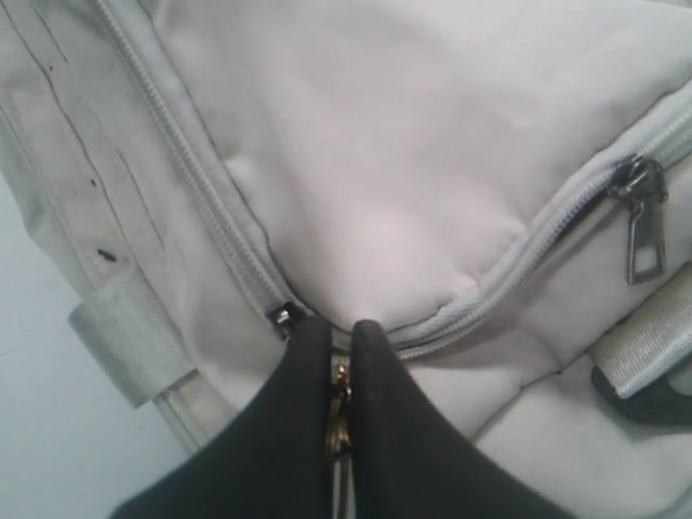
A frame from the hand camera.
[request] how far the point at (83, 500) from the point at (31, 418)
Report lengths in metres. Digits only.
[reply] 0.053
[request] The point at (149, 463) — depth? Report lengths in metres. Digits only.
[reply] 0.292
[request] the depth at the point at (83, 500)? Report lengths in metres. Digits only.
[reply] 0.292
[request] Depth of the point at (48, 336) from the viewer? Report lengths in metres. Digits only.
[reply] 0.304
[request] Camera distance of the point at (20, 378)? Report lengths in metres. Digits only.
[reply] 0.302
[request] distance camera the point at (31, 418)
Report lengths in metres. Digits only.
[reply] 0.299
[request] Depth to the point at (37, 265), please. Report lengths in metres. Digits only.
[reply] 0.307
